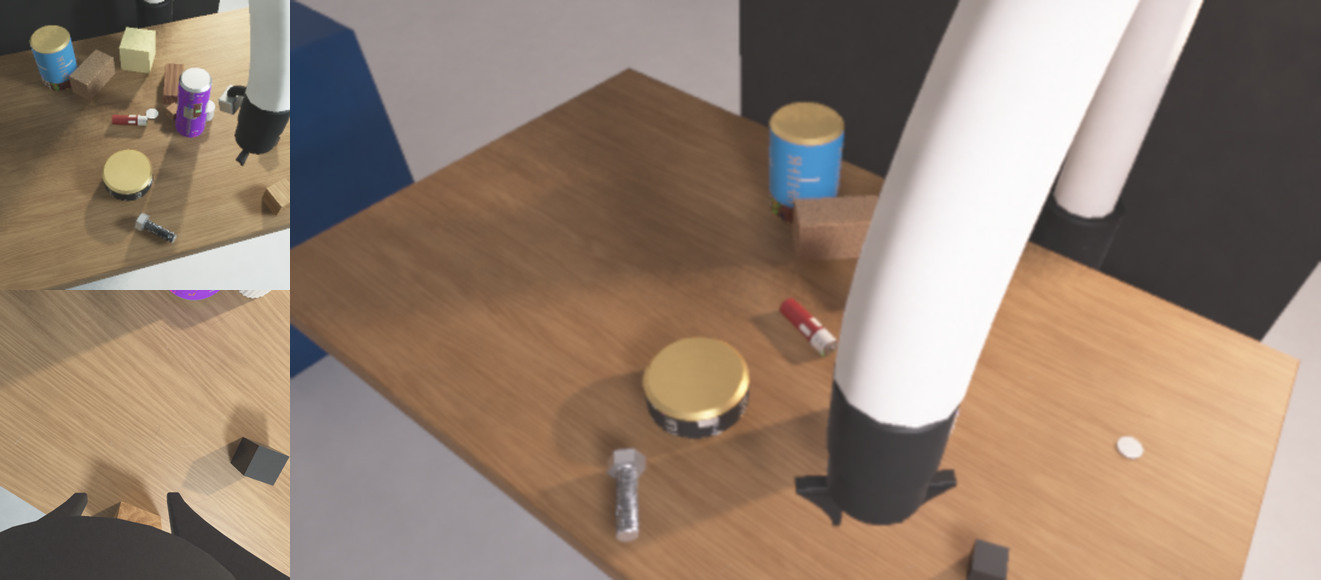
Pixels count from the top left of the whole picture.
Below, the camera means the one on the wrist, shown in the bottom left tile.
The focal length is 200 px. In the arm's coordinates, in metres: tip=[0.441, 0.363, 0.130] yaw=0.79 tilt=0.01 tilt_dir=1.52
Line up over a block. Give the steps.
Block: at (259, 461)
Spot straight below the gripper: (136, 447)
Gap right in the picture: about 0.086 m
Gap up in the picture: about -0.003 m
Picture right, in the arm's axes = (cos(yaw), sin(yaw)) = (cos(0.79), sin(0.79)) = (0.704, 0.710)
Picture up, in the arm's axes = (-sin(yaw), cos(yaw)) = (-0.710, 0.704)
Move = gap right * picture right + gap up * picture up = 0.086 * (0.704, 0.710) + (-0.003) * (-0.710, 0.704) = (0.063, 0.059) m
Target = tip + move = (0.441, 0.363) + (0.063, 0.059) = (0.504, 0.422) m
Distance to move = sqrt(0.063^2 + 0.059^2) = 0.086 m
Lined up before the move (within 0.02 m)? 0.086 >= 0.02, so no
